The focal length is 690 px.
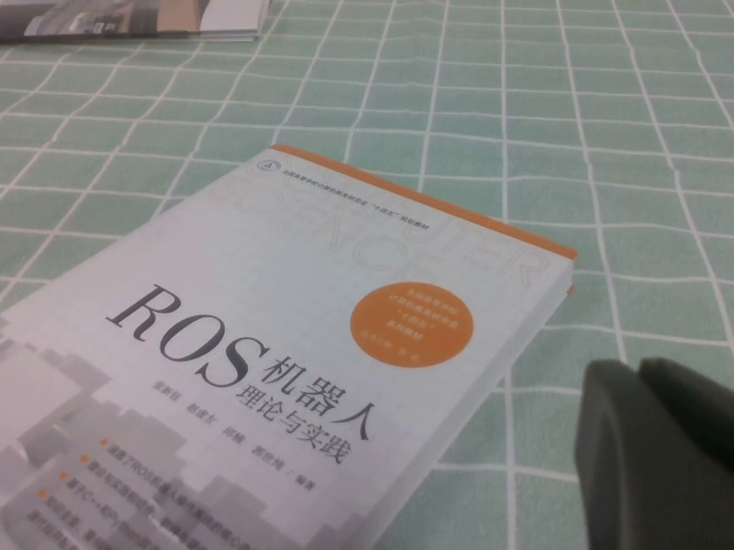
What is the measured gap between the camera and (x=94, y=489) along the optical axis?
22.8 cm

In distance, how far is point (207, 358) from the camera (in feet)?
0.890

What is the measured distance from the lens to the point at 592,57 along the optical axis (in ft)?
1.661

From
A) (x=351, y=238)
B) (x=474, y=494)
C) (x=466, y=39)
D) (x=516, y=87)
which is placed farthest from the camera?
(x=466, y=39)

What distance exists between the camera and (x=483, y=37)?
54.0 centimetres

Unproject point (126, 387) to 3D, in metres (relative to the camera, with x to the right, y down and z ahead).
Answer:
(-0.086, 0.039, 0.261)

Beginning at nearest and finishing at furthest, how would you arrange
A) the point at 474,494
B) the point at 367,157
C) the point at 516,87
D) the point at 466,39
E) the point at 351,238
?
the point at 474,494 → the point at 351,238 → the point at 367,157 → the point at 516,87 → the point at 466,39

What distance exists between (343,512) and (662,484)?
15.6cm

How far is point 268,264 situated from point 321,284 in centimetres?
2.9

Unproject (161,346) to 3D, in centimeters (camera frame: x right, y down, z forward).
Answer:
(-7.8, 2.5, 27.6)

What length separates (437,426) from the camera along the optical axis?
9.70 inches

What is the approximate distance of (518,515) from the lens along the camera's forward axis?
9.27 inches

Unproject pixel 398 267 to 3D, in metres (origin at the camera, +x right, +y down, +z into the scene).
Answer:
(0.018, -0.007, 0.310)

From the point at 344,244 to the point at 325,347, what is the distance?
66mm

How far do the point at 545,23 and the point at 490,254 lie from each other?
0.323 m

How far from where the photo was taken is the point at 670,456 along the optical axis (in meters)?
0.084

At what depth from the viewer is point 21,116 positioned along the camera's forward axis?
45.9cm

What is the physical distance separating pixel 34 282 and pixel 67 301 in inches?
1.89

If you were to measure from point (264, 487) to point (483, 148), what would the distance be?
0.262 meters

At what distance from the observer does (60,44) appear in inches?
21.46

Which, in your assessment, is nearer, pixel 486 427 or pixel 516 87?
pixel 486 427

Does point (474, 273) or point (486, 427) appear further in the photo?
point (474, 273)
